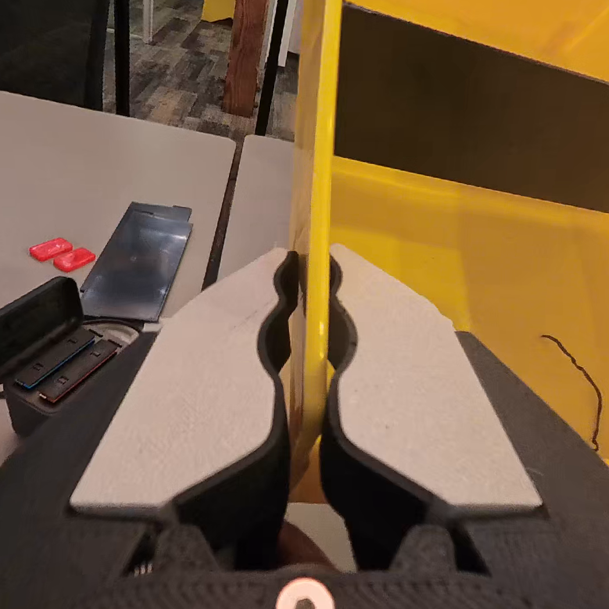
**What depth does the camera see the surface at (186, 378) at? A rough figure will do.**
8 cm

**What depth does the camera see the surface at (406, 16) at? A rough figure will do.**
27 cm

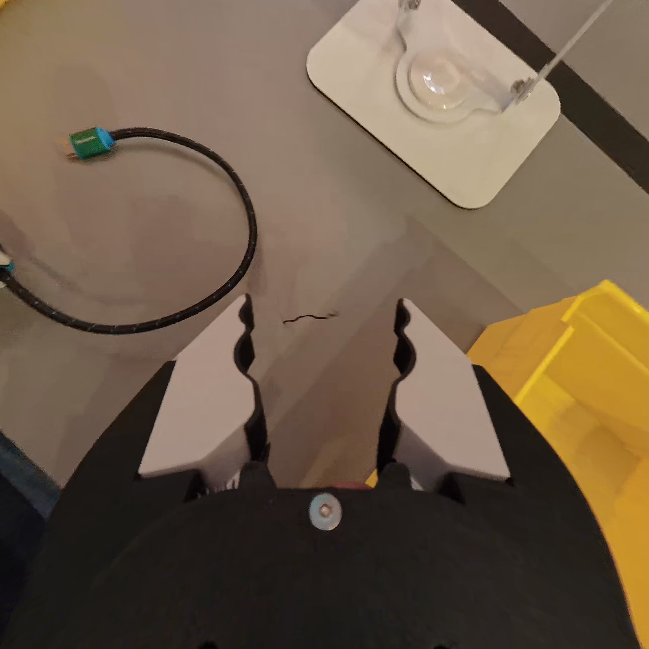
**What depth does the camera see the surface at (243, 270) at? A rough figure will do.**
23 cm

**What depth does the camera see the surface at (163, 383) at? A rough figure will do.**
8 cm

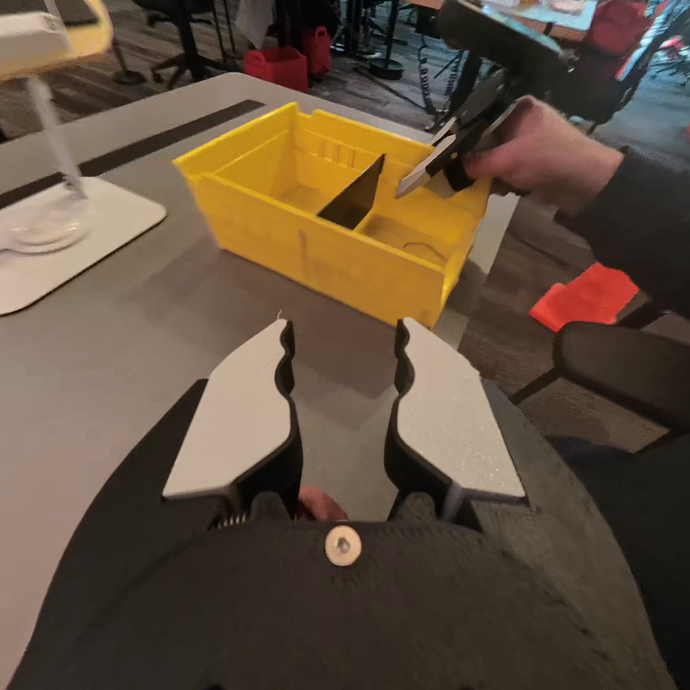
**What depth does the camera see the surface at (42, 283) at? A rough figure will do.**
31 cm

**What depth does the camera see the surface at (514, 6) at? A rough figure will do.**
125 cm

